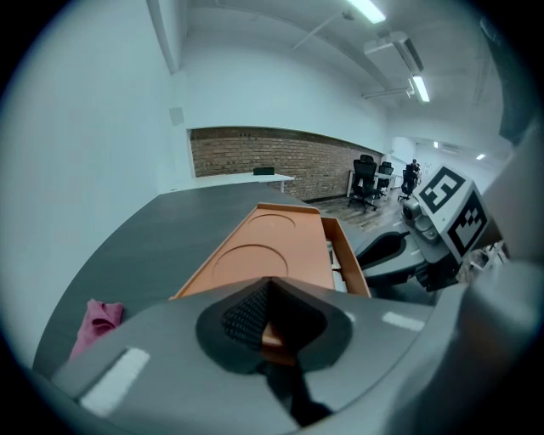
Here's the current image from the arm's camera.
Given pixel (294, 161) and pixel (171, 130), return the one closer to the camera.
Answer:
pixel (171, 130)
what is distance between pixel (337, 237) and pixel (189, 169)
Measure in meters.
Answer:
1.63
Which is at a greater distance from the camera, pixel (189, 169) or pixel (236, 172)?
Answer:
pixel (236, 172)
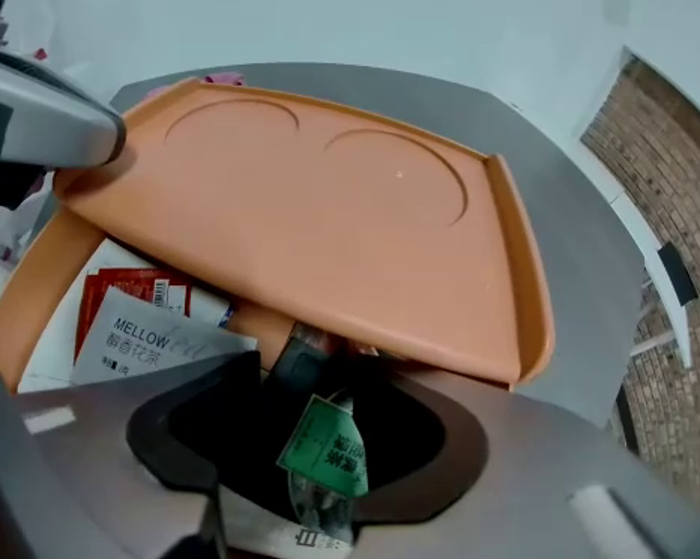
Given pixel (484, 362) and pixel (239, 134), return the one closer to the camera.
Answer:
pixel (484, 362)
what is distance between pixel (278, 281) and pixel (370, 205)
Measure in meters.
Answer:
0.05
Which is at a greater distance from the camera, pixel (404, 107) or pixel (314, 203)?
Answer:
pixel (404, 107)
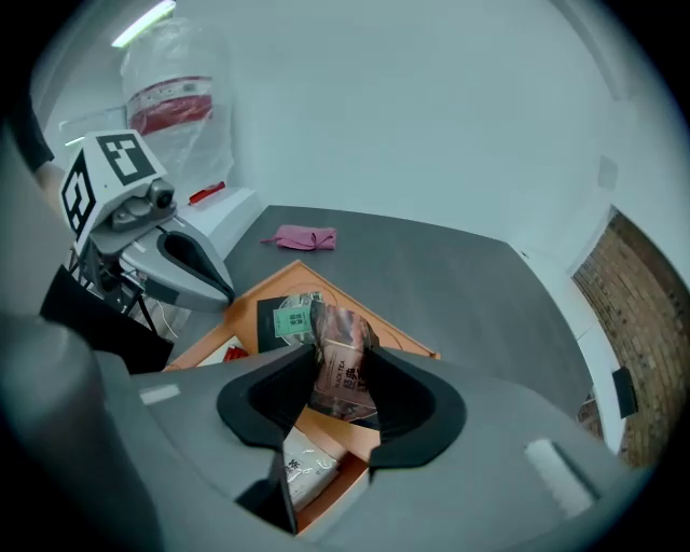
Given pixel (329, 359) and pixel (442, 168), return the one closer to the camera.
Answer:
pixel (329, 359)
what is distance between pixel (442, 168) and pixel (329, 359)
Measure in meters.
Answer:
0.63
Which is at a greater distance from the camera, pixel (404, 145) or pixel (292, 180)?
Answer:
pixel (292, 180)
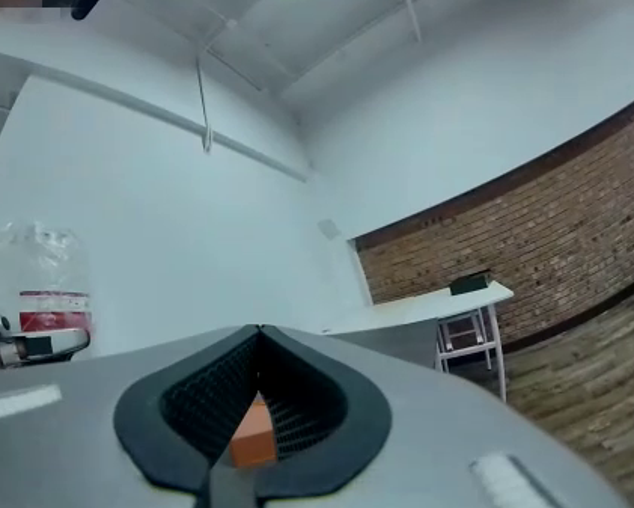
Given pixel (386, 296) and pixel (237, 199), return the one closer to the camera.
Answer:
pixel (237, 199)
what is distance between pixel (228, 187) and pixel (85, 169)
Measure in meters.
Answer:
0.75
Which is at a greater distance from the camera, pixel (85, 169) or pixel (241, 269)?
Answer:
pixel (241, 269)
